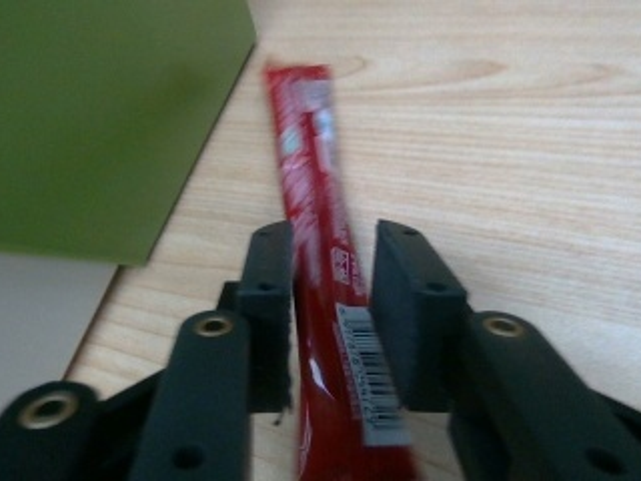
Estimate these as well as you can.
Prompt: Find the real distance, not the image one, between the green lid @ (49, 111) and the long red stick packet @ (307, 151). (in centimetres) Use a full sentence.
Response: From the green lid @ (49, 111) to the long red stick packet @ (307, 151) it is 7.1 cm.

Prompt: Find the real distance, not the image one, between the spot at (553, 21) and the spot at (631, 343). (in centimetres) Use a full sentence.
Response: From the spot at (553, 21) to the spot at (631, 343) it is 12.9 cm.

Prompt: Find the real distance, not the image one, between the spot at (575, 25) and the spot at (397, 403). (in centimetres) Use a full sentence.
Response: From the spot at (575, 25) to the spot at (397, 403) it is 16.5 cm.

